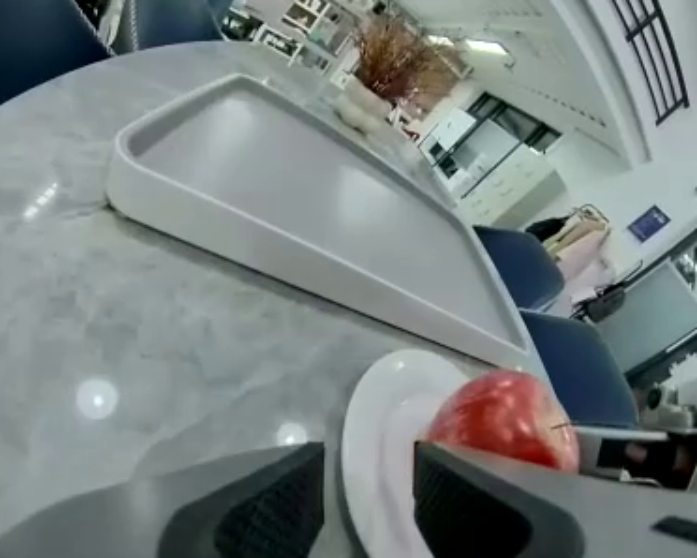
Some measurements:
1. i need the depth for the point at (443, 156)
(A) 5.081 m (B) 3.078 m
(A) 5.081 m
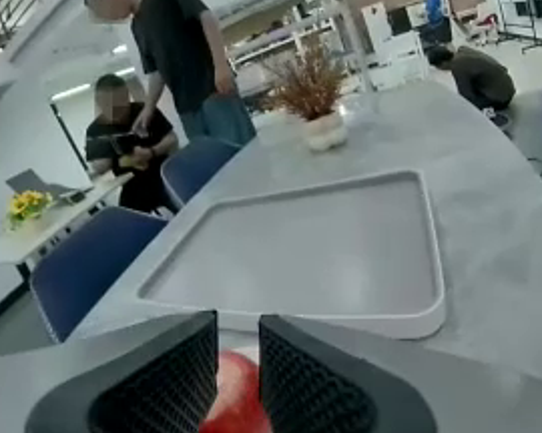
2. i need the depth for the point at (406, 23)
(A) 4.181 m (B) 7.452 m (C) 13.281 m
(A) 4.181 m
